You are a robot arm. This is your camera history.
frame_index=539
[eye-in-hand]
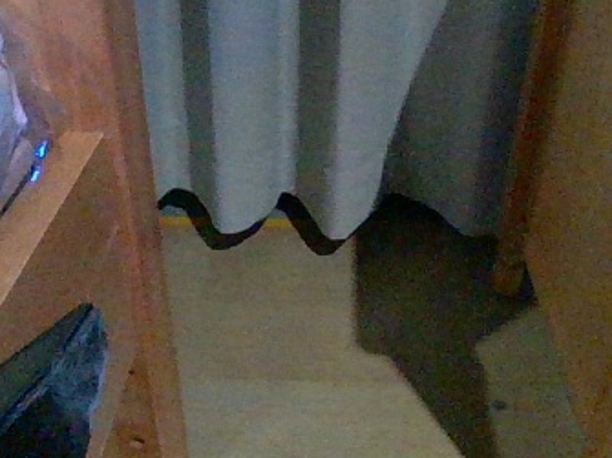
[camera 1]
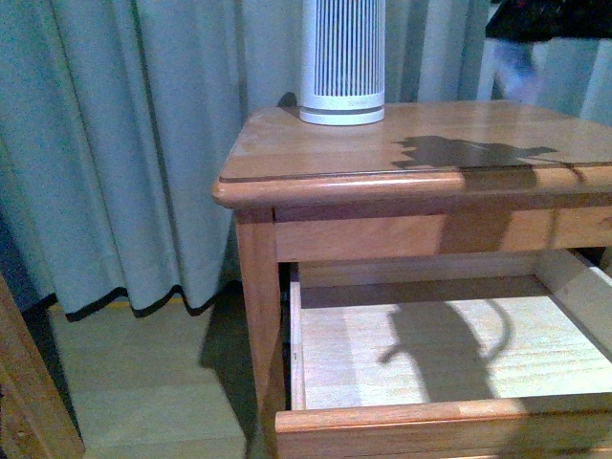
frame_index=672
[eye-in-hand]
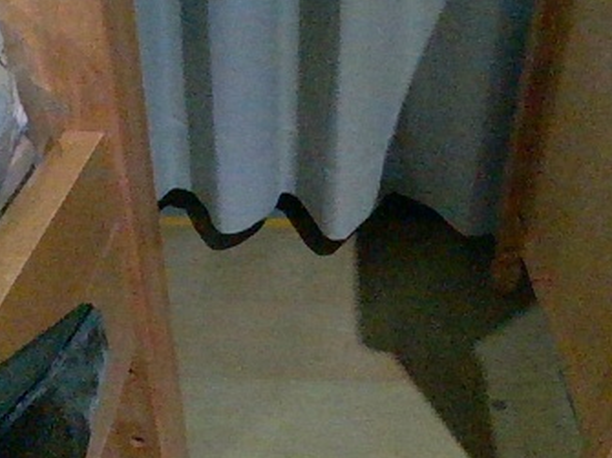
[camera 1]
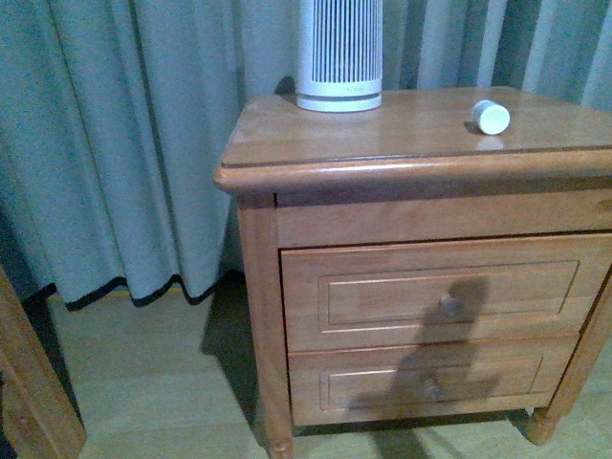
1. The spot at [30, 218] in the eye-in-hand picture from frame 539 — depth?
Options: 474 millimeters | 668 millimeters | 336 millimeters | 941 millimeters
336 millimeters
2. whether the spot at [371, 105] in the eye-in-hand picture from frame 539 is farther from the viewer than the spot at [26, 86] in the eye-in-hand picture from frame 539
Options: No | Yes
Yes
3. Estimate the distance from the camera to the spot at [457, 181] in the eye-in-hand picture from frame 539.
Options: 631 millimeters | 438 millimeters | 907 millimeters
907 millimeters
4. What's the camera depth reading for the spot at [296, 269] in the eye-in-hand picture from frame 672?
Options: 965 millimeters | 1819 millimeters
965 millimeters
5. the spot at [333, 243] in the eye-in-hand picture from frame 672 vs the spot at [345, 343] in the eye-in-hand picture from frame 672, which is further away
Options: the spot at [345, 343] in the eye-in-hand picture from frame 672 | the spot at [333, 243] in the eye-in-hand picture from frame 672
the spot at [333, 243] in the eye-in-hand picture from frame 672
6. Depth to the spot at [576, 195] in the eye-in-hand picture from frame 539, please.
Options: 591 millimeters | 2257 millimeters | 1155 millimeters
591 millimeters
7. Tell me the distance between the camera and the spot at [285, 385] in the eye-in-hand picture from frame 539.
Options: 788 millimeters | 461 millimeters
788 millimeters
